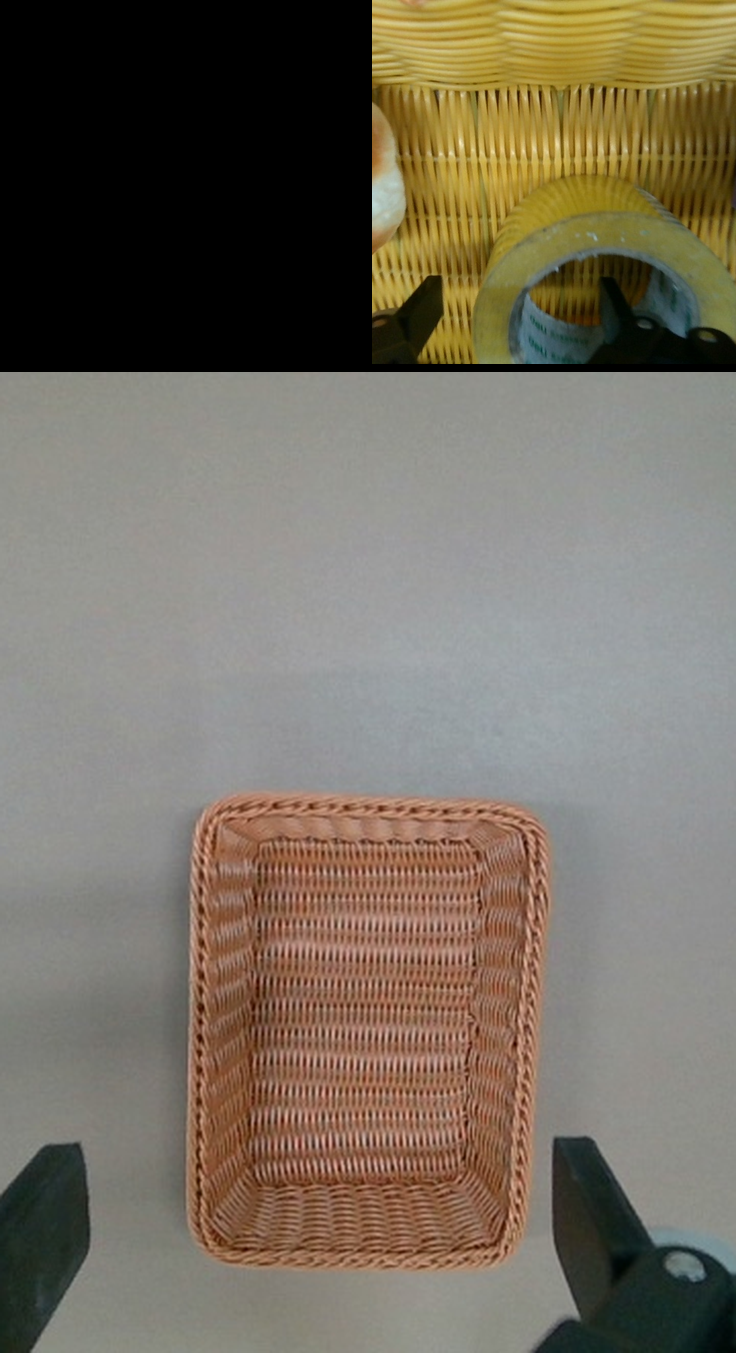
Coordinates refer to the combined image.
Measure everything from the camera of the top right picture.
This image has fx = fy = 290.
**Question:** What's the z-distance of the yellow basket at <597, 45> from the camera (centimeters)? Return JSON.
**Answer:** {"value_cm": 10.6}

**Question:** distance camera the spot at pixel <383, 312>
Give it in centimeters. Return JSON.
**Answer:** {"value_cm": 16.2}

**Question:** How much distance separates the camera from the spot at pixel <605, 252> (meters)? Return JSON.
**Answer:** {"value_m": 0.108}

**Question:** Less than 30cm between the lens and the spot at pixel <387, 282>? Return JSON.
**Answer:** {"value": true}

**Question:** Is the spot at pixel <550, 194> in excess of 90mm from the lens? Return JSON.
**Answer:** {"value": true}

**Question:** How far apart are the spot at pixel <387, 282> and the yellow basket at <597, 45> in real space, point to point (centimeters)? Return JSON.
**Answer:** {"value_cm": 16.6}

